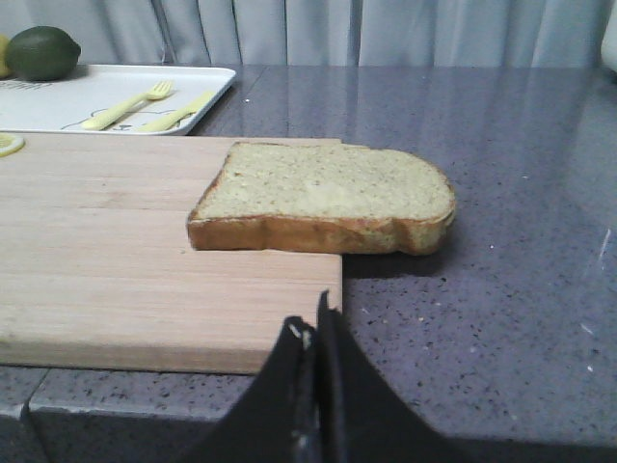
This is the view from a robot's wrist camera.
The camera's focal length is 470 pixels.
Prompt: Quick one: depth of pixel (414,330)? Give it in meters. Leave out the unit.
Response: 0.220

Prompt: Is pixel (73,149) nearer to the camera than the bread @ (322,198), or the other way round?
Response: bread @ (322,198)

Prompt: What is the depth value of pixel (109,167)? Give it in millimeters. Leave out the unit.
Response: 346

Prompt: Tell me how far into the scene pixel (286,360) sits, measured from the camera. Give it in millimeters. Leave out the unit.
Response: 90

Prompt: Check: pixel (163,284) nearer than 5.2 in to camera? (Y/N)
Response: N

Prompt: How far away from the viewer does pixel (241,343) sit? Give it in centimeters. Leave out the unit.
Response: 19.1

